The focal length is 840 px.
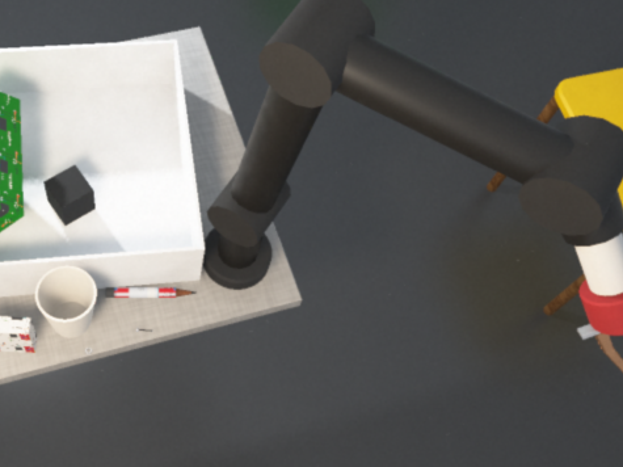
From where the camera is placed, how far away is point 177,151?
1.48m

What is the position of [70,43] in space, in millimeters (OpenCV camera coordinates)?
(-708, -558, 2424)

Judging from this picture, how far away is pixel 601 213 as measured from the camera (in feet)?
2.95

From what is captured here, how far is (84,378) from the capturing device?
1992 mm

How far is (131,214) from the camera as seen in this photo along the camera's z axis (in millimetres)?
1407

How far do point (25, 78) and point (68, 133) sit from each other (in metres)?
0.12

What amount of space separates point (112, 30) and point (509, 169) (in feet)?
5.99

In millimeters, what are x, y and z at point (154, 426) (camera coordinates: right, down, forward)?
(-375, 462, 1973)

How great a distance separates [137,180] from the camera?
1.44 metres

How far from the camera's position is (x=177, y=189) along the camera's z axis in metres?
1.45

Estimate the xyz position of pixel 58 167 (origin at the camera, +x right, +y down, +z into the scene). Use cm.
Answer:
(-43.8, -11.5, 142.2)

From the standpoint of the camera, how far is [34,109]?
1465 mm

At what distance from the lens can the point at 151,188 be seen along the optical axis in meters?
1.44

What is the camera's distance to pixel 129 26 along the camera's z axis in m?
2.49
